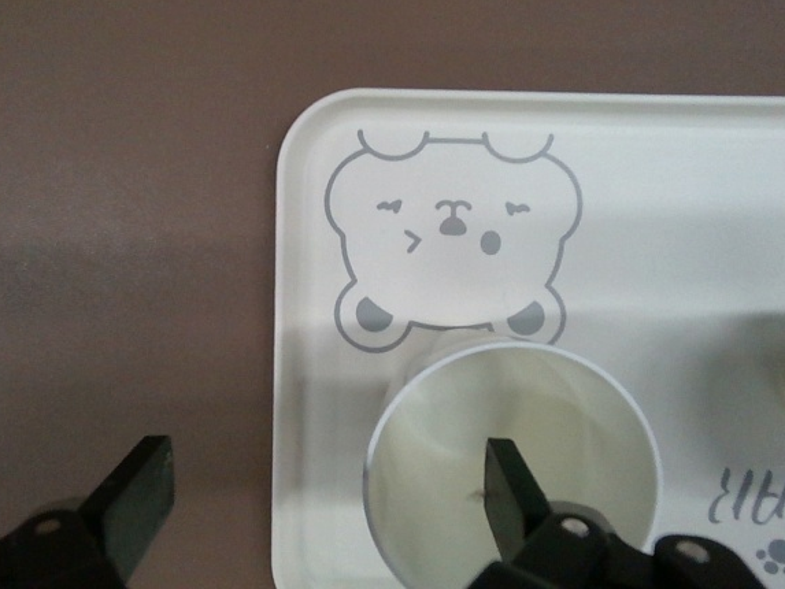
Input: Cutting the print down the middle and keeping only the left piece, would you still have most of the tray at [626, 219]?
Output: no
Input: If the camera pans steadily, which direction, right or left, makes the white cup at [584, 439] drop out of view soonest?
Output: left
